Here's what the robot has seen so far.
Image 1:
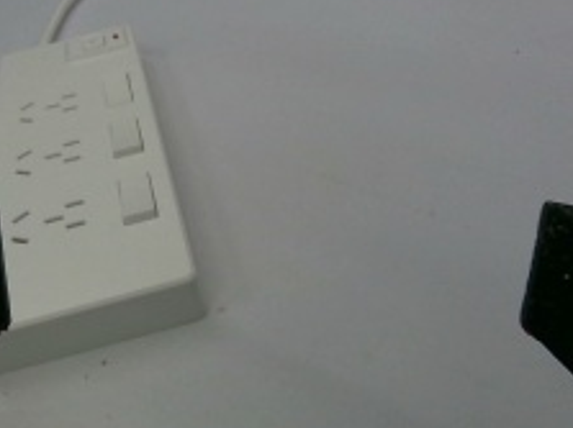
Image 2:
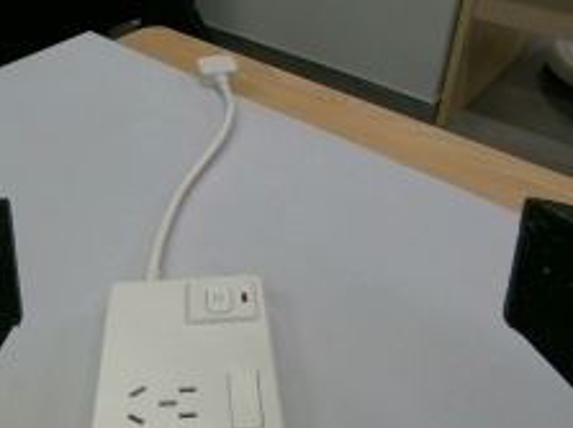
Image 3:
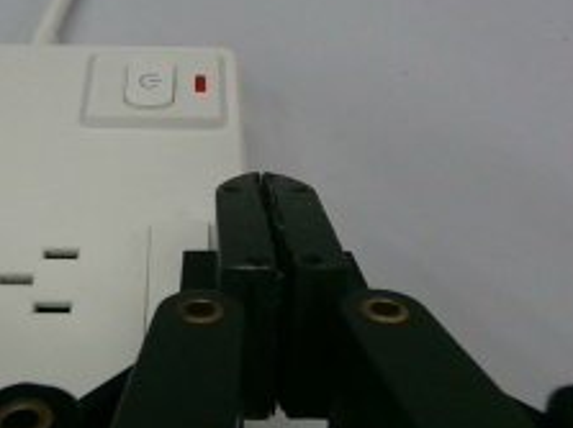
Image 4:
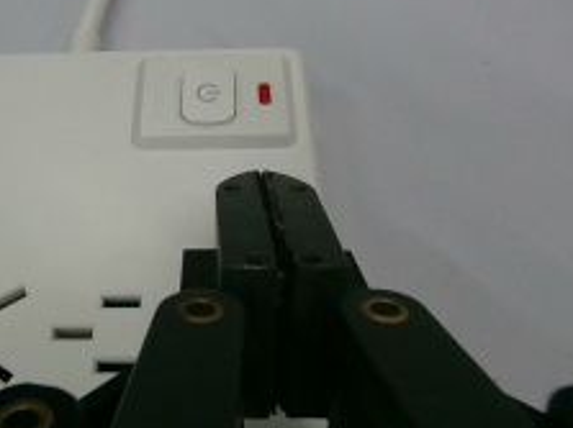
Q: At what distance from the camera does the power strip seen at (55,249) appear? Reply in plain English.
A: The depth at the power strip seen at (55,249) is 11.3 cm.
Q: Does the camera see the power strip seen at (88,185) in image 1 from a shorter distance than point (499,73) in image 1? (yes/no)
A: Yes.
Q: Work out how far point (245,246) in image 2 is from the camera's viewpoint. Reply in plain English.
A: Point (245,246) in image 2 appears at a camera distance of 36.6 cm.
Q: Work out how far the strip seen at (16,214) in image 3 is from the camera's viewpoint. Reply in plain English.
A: Looking through the camera, the strip seen at (16,214) in image 3 is about 12.2 cm away.
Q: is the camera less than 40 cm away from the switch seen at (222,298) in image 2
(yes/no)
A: Yes.
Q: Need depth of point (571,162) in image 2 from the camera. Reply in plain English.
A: Seen from the camera, point (571,162) in image 2 lies at a depth of 151.7 cm.
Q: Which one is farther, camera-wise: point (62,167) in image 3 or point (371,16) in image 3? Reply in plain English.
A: Of point (62,167) in image 3 and point (371,16) in image 3, the more distant from the viewpoint is point (371,16) in image 3.
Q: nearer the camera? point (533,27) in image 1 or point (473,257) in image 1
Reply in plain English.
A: Between point (533,27) in image 1 and point (473,257) in image 1, the one that comes first in depth is point (473,257) in image 1.
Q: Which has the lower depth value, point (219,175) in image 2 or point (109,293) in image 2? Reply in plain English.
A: In the comparison between point (219,175) in image 2 and point (109,293) in image 2, the closer to the camera is point (109,293) in image 2.
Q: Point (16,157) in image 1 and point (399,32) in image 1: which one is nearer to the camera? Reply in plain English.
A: Between point (399,32) in image 1 and point (16,157) in image 1, the nearer to the camera turns out to be point (16,157) in image 1.
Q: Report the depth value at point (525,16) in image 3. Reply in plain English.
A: From where the picture was taken, point (525,16) in image 3 is about 22.8 cm away.
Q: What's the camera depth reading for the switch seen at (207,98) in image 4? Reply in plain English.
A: The switch seen at (207,98) in image 4 sits 13.2 cm from the camera.
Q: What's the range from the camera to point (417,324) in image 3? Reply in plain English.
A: Point (417,324) in image 3 lies at roughly 7.1 cm from the camera.
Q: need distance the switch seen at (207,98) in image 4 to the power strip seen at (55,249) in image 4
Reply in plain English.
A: Going straight from the switch seen at (207,98) in image 4 to the power strip seen at (55,249) in image 4 covers 5.0 cm.
